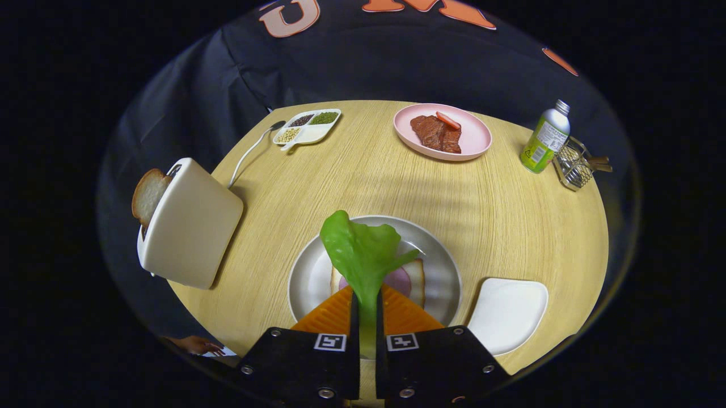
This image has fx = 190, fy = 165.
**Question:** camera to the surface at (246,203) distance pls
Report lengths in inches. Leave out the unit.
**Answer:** 12.6

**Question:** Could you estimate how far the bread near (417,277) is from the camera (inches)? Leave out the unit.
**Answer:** 8.1

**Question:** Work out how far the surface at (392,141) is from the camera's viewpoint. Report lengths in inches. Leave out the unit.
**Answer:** 13.6

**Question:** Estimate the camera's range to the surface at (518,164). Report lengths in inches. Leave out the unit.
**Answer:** 10.7

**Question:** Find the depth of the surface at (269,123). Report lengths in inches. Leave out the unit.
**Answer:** 19.8

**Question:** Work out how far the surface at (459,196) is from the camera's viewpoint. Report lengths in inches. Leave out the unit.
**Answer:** 10.3

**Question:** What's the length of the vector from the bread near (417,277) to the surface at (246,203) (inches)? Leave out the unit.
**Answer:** 13.5

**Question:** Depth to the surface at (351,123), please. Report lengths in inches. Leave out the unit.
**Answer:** 15.9

